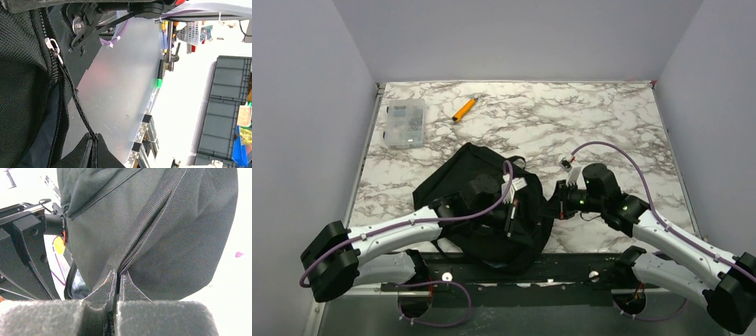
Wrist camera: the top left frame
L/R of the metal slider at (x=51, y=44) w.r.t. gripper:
left
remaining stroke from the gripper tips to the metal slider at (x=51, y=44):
2.2 cm
